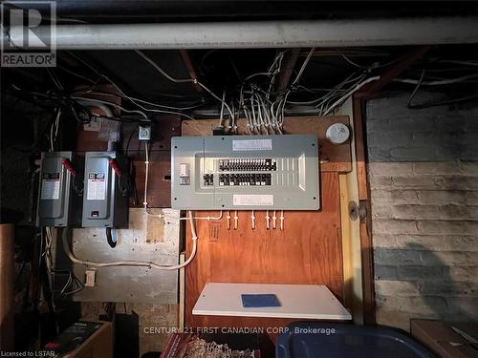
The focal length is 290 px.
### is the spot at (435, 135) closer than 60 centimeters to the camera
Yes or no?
no

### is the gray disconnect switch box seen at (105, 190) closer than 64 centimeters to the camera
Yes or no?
no

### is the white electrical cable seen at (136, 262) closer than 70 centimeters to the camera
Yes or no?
no

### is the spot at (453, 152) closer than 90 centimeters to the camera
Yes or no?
no

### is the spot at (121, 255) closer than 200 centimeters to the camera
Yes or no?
yes

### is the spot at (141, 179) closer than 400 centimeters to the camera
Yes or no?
yes

